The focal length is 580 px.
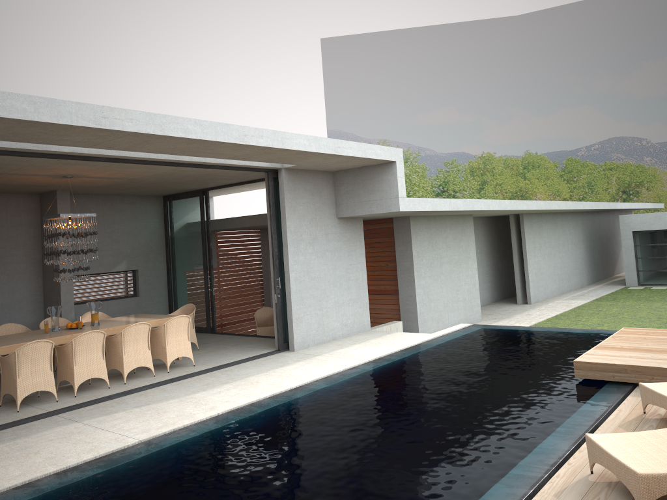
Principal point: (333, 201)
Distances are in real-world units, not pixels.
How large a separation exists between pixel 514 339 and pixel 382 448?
5.37 meters

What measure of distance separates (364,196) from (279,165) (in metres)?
1.80

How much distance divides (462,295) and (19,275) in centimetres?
1037

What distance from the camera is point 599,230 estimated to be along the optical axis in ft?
84.4

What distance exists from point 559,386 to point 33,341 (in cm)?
660

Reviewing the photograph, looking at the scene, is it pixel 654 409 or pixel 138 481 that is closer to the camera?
pixel 138 481

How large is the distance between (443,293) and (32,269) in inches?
365

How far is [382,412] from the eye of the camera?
6.32 m

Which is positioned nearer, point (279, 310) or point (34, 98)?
point (34, 98)

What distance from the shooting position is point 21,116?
5.49 m

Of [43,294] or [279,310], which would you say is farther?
[43,294]

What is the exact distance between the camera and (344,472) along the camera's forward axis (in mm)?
4761

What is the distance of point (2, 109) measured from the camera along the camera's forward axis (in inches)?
211

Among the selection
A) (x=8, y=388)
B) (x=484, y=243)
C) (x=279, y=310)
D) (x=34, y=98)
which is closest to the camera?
(x=34, y=98)

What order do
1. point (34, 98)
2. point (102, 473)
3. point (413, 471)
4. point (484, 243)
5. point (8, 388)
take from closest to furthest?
1. point (413, 471)
2. point (102, 473)
3. point (34, 98)
4. point (8, 388)
5. point (484, 243)

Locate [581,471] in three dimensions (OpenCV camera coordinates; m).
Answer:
(1.91, 2.09, 4.45)

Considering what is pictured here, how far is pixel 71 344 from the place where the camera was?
312 inches

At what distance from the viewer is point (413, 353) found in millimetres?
9282

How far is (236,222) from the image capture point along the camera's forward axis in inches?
523

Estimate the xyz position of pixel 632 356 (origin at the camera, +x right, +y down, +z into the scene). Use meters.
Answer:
(3.65, 1.89, 7.03)

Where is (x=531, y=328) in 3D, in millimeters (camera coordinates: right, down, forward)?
(3729, 2392, 10858)

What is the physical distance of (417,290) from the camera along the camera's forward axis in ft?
44.2

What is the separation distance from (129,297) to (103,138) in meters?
7.30
